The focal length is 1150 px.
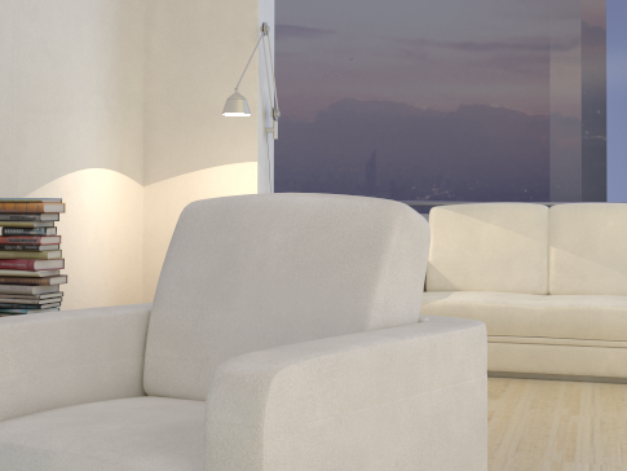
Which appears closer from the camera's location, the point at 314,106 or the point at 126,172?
the point at 126,172

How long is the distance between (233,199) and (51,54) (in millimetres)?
3118

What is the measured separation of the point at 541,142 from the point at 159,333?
43.1ft

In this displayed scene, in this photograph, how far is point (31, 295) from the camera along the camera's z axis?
4.58 metres

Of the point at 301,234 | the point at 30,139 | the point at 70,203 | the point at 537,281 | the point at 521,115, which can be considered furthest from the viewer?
the point at 521,115

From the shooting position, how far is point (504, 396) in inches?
205

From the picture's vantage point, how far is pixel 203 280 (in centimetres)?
268

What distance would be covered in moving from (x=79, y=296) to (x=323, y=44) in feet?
27.8

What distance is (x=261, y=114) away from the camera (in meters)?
6.67

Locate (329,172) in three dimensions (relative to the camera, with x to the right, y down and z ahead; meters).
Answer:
(0.18, -0.76, 13.96)

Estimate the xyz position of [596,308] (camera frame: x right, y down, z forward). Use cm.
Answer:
(134, 34, 564)

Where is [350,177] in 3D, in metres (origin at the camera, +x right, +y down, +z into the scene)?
(0.45, -0.71, 14.10)

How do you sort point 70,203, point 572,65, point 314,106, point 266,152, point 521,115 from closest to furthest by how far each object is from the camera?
point 70,203
point 266,152
point 572,65
point 314,106
point 521,115

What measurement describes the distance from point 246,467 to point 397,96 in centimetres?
1271

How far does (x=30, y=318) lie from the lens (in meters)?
2.49

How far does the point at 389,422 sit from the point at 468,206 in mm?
4360

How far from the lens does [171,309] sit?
8.90ft

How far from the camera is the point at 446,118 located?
1468 cm

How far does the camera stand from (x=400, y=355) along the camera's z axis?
2.21 m

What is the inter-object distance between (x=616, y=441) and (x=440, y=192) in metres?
10.5

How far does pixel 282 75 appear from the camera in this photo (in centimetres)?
1365

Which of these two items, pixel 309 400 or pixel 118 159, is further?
pixel 118 159

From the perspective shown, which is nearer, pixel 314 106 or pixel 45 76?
pixel 45 76
